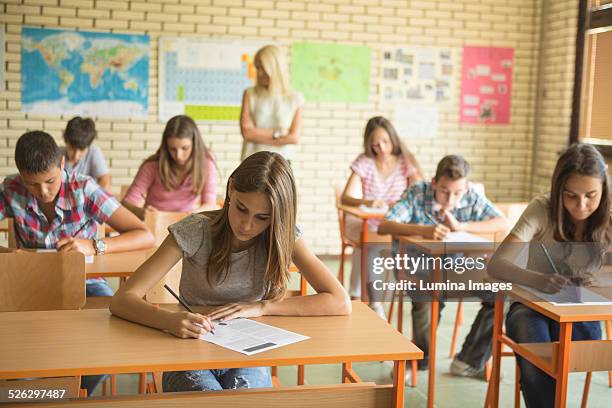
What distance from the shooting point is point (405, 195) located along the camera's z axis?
4.57 metres

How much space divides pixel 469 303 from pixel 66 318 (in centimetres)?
427

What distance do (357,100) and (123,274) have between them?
16.0 ft

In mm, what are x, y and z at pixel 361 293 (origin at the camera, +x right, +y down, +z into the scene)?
(387, 623, 5434)

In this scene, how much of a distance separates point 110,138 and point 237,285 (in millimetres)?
4986

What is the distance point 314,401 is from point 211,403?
0.29m

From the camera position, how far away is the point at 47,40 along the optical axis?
6.98m

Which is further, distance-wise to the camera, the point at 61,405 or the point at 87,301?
the point at 87,301

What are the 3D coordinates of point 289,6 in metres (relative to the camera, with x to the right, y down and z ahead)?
(-0.16, -1.88, 7.45)

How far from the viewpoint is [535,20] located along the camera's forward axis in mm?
8109

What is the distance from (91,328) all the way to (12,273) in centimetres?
62

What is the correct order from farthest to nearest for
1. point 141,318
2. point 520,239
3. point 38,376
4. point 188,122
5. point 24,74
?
1. point 24,74
2. point 188,122
3. point 520,239
4. point 141,318
5. point 38,376

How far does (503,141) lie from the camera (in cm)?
823

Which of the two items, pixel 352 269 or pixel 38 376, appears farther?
pixel 352 269

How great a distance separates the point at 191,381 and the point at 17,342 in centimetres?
51

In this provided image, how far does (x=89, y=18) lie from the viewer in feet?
23.2

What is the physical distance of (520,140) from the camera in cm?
829

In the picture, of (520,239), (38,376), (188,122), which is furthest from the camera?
(188,122)

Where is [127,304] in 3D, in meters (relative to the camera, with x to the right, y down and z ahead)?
(-0.55, 0.31, 2.39)

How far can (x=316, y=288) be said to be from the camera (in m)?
2.62

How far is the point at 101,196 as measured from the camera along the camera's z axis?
3.65 metres

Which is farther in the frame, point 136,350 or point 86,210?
point 86,210

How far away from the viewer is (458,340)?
5.10 metres
